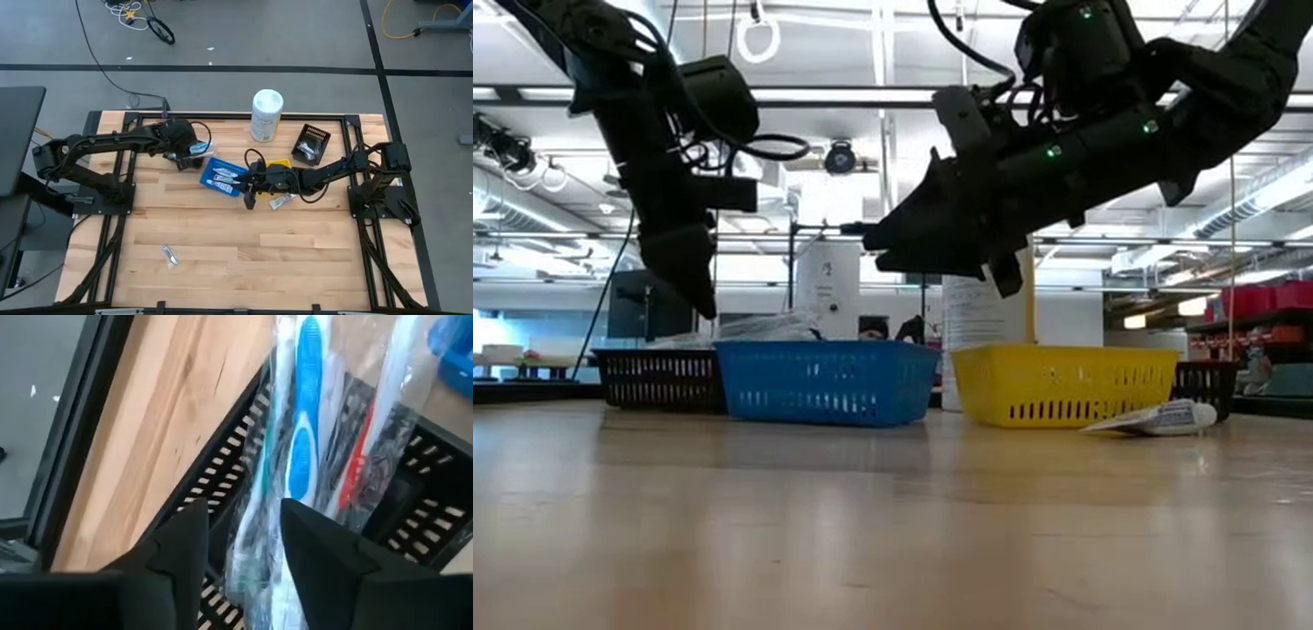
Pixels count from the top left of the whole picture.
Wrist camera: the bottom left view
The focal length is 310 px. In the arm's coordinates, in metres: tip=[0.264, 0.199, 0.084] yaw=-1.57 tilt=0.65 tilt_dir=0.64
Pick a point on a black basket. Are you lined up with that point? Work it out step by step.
Black basket: pixel (445, 496)
Going straight down, the gripper lands at: (274, 513)
Offset right in the picture ≈ 0.074 m
Offset up in the picture ≈ 0.007 m
Picture right, in the arm's axes = (cos(yaw), sin(yaw)) = (cos(-1.57), sin(-1.57)) = (0.001, -1.000)
Picture up, in the arm's axes = (-sin(yaw), cos(yaw)) = (1.000, 0.001)
Move = offset right · picture right + offset up · picture up = 0.074 · (0.001, -1.000) + 0.007 · (1.000, 0.001) = (0.007, -0.074) m
Goal = tip + move = (0.264, 0.199) + (0.007, -0.074) = (0.271, 0.125) m
Distance to move = √(0.007² + (-0.074)²) = 0.074 m
Lined up (within 0.02 m)? 0.074 ≥ 0.02, so no
